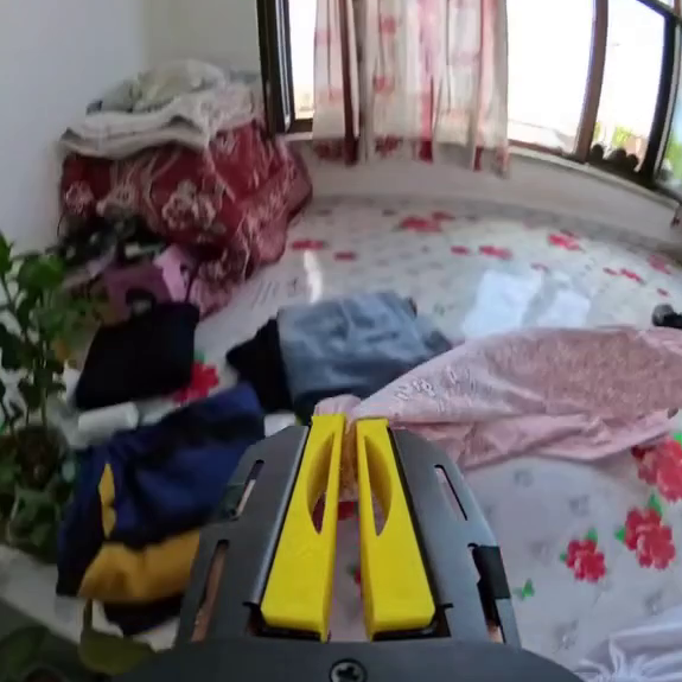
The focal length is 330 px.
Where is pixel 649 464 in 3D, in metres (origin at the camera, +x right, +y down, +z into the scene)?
(0.557, 0.185, 0.408)

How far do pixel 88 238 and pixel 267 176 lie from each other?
66.4cm

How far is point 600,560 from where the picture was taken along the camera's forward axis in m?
0.299

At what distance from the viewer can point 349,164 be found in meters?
1.439

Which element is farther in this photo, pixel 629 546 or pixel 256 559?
pixel 629 546

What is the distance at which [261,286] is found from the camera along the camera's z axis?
0.907 metres

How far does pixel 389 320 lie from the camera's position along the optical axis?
571 mm

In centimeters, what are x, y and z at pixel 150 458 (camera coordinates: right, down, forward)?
(-19.7, 11.0, 29.3)

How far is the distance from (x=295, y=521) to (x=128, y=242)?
0.886 m

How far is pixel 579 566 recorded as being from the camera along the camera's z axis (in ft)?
0.985

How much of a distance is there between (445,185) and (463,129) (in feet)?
0.910

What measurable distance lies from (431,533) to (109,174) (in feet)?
3.316

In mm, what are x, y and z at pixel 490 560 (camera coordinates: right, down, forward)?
(34, 48, 59)

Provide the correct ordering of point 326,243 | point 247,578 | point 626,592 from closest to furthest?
point 247,578
point 626,592
point 326,243

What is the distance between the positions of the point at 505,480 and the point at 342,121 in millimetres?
1501

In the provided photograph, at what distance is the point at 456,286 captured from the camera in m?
0.874

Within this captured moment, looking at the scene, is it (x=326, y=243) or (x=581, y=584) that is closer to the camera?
(x=581, y=584)

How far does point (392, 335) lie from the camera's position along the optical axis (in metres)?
0.545

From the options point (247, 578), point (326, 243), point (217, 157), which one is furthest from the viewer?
point (326, 243)

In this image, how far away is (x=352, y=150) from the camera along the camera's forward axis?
138.5cm

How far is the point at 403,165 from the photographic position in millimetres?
1426

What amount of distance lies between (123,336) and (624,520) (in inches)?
40.33

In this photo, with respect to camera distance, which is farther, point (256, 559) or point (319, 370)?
point (319, 370)
